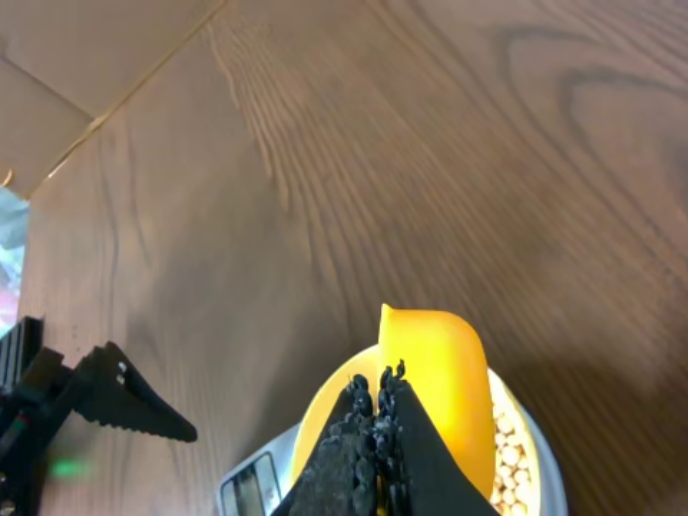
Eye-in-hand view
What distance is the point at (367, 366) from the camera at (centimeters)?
24.1 cm
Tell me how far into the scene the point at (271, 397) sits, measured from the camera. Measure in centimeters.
37.0 cm
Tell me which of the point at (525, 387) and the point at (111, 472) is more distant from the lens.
the point at (111, 472)
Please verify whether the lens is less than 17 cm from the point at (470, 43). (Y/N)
N
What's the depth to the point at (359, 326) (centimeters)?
35.4 cm
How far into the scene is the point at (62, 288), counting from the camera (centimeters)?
64.7 cm
